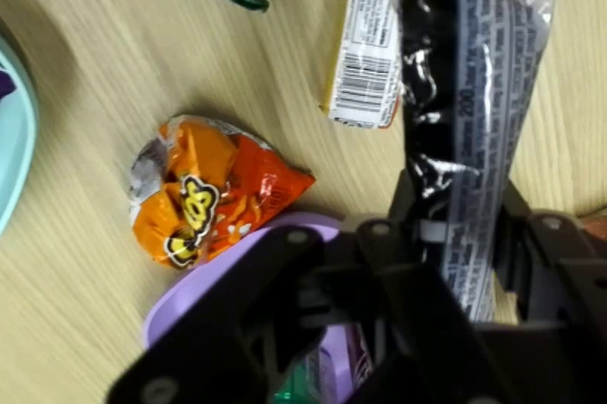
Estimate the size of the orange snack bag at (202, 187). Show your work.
Real size ≈ 8.7 cm
Endpoints: (143, 247), (254, 136)
Size in pixels = √((254 − 143)² + (247 − 136)²) = 157 px
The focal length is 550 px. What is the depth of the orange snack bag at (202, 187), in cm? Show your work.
Depth = focal length × real size / size in pixels = 550 × 8.7 / 157 = 30.5 cm
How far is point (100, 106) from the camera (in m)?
0.318
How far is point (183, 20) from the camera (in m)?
0.295
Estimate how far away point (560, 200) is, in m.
0.375
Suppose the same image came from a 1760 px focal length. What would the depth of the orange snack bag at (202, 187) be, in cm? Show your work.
Depth = focal length × real size / size in pixels = 1760 × 8.7 / 157 = 97.5 cm
